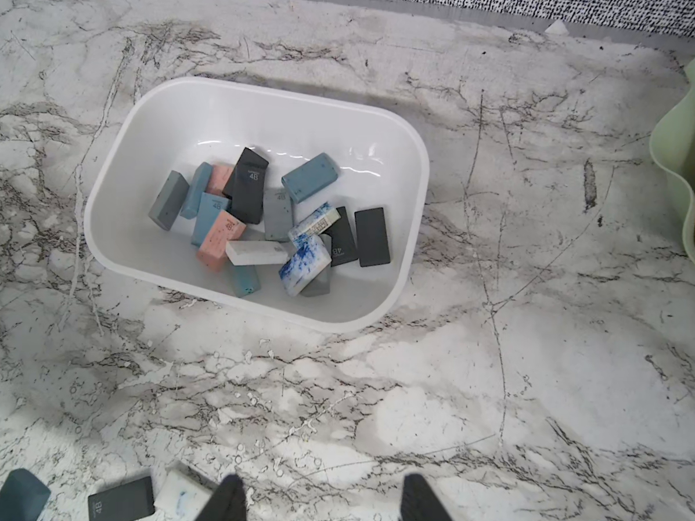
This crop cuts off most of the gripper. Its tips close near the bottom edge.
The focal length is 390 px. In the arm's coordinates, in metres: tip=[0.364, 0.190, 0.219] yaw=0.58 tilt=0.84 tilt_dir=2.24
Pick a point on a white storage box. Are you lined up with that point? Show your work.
White storage box: at (265, 91)
Going straight down, the gripper lands at: (353, 462)
Error right in the picture: about -0.065 m
Error up in the picture: about 0.257 m
Picture right, in the arm's axes = (cos(yaw), sin(yaw)) = (cos(0.58), sin(0.58)) = (0.836, 0.548)
Picture up, in the arm's axes = (-sin(yaw), cos(yaw)) = (-0.548, 0.836)
Move = error right * picture right + error up * picture up = -0.065 * (0.836, 0.548) + 0.257 * (-0.548, 0.836) = (-0.195, 0.179) m
Goal = tip + move = (0.364, 0.190) + (-0.195, 0.179) = (0.169, 0.369) m
Length of the move = sqrt((-0.195)^2 + 0.179^2) = 0.265 m
Lined up (within 0.02 m)? 0.265 >= 0.02, so no
